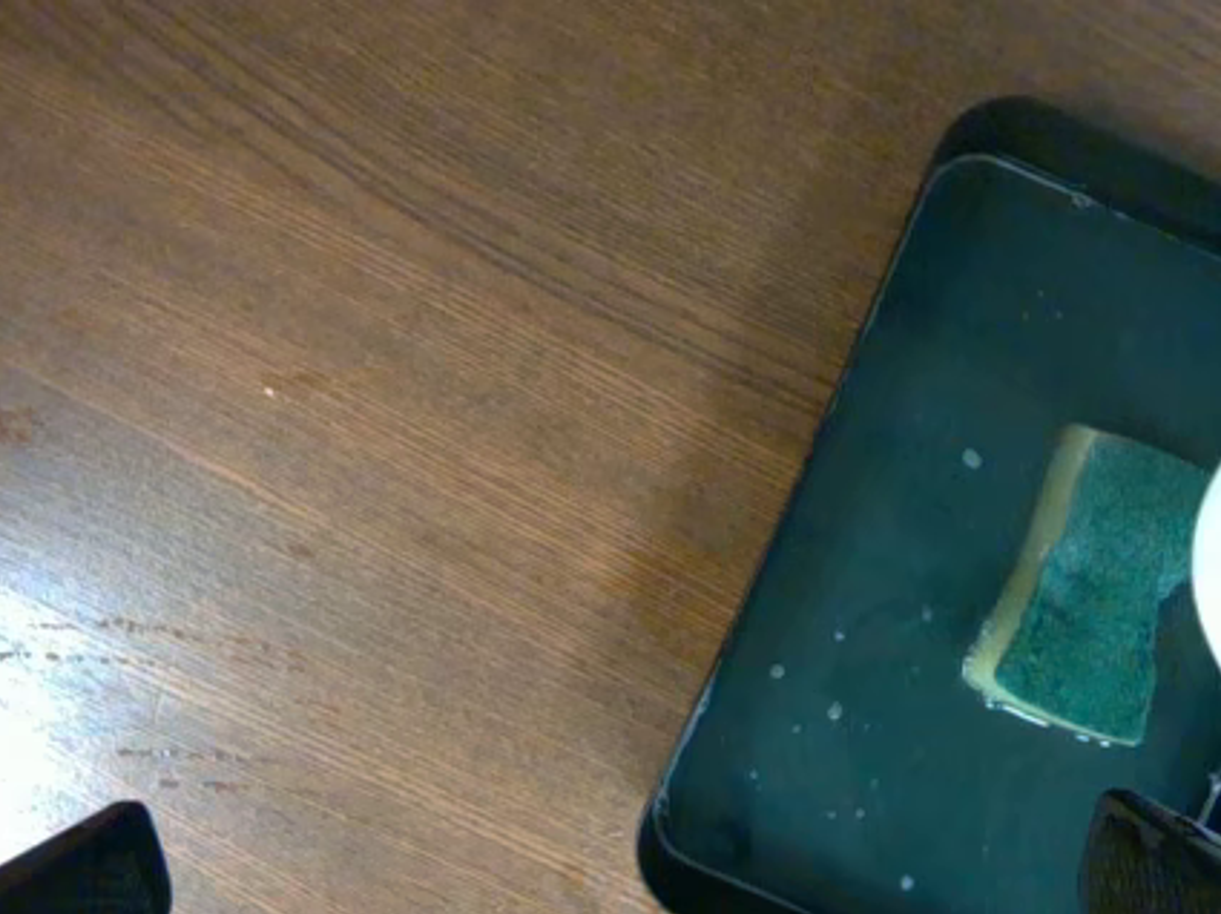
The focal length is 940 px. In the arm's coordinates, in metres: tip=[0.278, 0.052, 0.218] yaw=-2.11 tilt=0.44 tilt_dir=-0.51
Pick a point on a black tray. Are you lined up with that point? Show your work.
Black tray: pixel (1110, 300)
Going straight down, the gripper lands at: (637, 607)
Error right in the image ~ 0.158 m
Error up in the image ~ 0.106 m
Image right, in the arm's axes = (cos(yaw), sin(yaw)) = (cos(-2.11), sin(-2.11)) = (-0.513, -0.858)
Image up, in the arm's axes = (-sin(yaw), cos(yaw)) = (0.858, -0.513)
Move = error right * image right + error up * image up = 0.158 * (-0.513, -0.858) + 0.106 * (0.858, -0.513) = (0.010, -0.190) m
Target = tip + move = (0.278, 0.052) + (0.010, -0.190) = (0.288, -0.138) m
Distance to move = sqrt(0.010**2 + (-0.190)**2) = 0.190 m
Lined up (within 0.02 m)? 0.190 >= 0.02, so no
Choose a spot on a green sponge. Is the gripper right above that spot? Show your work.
Green sponge: pixel (1061, 659)
Going straight down, the gripper lands at: (637, 607)
Error right in the image ~ 0.135 m
Error up in the image ~ -0.012 m
Image right, in the arm's axes = (cos(yaw), sin(yaw)) = (cos(-2.11), sin(-2.11)) = (-0.513, -0.858)
Image up, in the arm's axes = (-sin(yaw), cos(yaw)) = (0.858, -0.513)
Move = error right * image right + error up * image up = 0.135 * (-0.513, -0.858) + (-0.012) * (0.858, -0.513) = (-0.080, -0.110) m
Target = tip + move = (0.278, 0.052) + (-0.080, -0.110) = (0.198, -0.058) m
Distance to move = sqrt((-0.080)**2 + (-0.110)**2) = 0.136 m
Lined up (within 0.02 m)? 0.136 >= 0.02, so no
